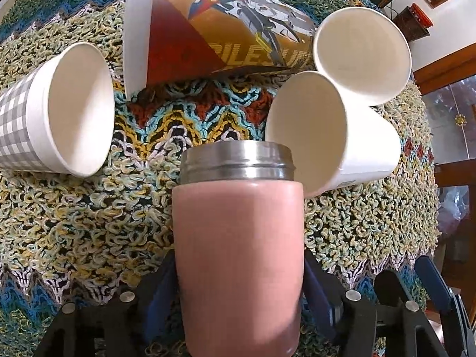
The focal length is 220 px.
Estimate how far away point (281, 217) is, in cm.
8.1
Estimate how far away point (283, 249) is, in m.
0.082
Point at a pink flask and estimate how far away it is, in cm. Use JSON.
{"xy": [238, 200], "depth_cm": 7.5}
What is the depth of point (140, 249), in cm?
12.0
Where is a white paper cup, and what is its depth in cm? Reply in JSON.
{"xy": [75, 134], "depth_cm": 8.5}
